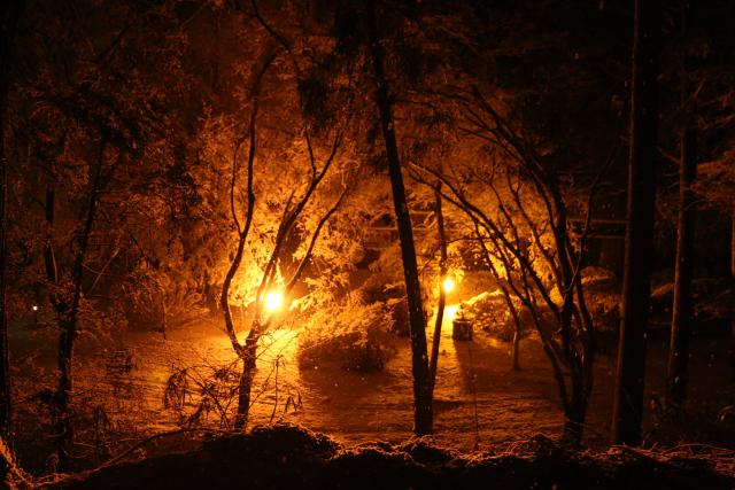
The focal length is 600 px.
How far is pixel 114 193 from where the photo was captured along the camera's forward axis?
31.4 feet

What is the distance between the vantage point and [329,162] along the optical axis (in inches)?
405

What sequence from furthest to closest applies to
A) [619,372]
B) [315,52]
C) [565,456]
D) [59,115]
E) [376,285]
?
[376,285], [315,52], [59,115], [619,372], [565,456]

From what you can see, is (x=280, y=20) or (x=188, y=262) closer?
(x=280, y=20)

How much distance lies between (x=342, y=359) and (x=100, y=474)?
43.3 feet

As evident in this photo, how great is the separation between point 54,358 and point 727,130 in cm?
1666

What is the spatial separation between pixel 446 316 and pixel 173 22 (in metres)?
13.9

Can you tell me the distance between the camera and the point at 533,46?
363 inches

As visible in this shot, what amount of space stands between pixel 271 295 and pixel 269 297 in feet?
0.20

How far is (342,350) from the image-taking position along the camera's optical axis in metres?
16.4

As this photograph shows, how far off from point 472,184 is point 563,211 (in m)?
2.94

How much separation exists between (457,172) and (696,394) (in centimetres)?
798

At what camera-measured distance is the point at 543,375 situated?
612 inches

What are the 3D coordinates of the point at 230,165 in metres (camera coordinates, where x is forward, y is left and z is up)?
(10.70, 2.44, 1.41)

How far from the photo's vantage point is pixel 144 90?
871cm

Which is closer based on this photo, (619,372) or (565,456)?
(565,456)

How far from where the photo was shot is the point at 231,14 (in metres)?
9.98

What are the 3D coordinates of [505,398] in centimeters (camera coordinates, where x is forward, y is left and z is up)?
(1359, -313, -348)

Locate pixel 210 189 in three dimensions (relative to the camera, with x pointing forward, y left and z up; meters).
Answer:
(10.62, 2.77, 0.97)

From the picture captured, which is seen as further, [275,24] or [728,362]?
[728,362]

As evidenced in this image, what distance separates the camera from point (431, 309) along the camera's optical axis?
61.3ft

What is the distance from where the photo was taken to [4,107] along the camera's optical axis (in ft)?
16.0

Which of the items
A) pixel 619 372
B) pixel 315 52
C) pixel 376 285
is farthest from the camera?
pixel 376 285
